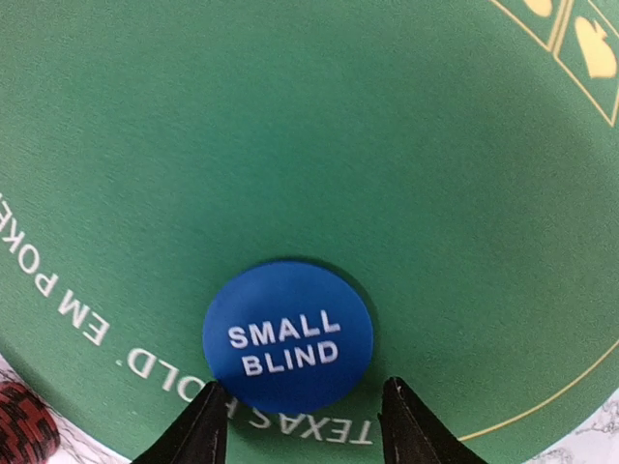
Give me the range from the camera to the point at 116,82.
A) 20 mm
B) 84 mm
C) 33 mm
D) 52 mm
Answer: B)
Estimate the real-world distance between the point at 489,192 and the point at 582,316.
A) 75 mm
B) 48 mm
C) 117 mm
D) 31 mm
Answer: A)
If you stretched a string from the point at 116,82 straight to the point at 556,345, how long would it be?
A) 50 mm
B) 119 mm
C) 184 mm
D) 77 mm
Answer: C)
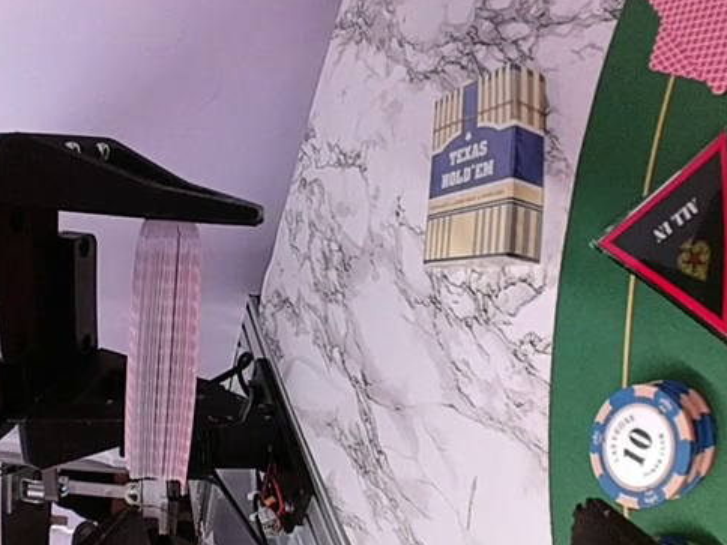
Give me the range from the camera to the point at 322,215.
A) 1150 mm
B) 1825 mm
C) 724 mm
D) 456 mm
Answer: D)
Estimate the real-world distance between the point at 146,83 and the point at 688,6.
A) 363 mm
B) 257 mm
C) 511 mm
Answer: C)
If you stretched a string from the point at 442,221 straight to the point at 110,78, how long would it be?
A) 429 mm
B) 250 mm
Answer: A)
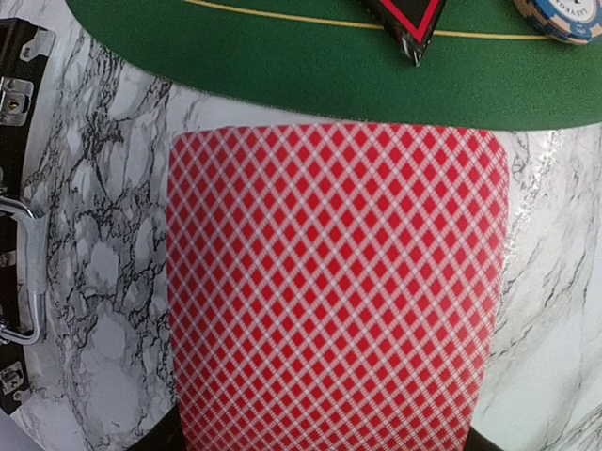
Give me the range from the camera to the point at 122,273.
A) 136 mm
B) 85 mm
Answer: A)
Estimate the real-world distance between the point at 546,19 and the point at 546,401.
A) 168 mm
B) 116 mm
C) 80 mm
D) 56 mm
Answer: A)
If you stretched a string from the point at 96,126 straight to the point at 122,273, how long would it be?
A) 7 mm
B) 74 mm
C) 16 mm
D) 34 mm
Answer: B)
